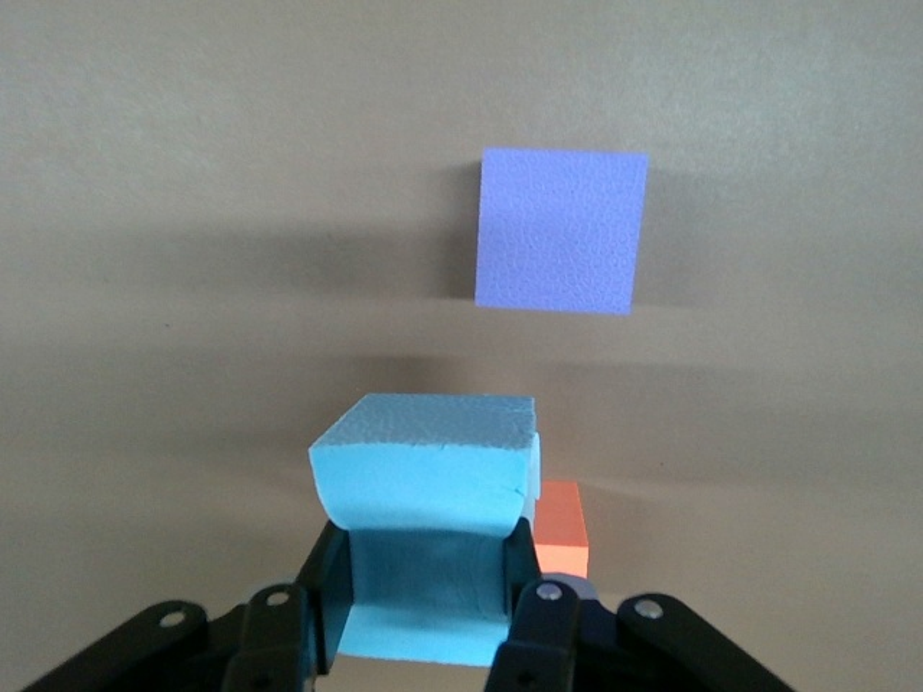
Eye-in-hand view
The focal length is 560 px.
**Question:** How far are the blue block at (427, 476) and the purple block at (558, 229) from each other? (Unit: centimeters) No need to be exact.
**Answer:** Roughly 11 centimeters.

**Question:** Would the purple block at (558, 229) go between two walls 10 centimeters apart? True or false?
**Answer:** True.

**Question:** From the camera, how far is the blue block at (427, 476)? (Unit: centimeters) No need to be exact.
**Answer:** About 14 centimeters from the camera.

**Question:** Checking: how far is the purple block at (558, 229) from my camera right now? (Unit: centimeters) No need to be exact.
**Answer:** Somewhere near 20 centimeters.

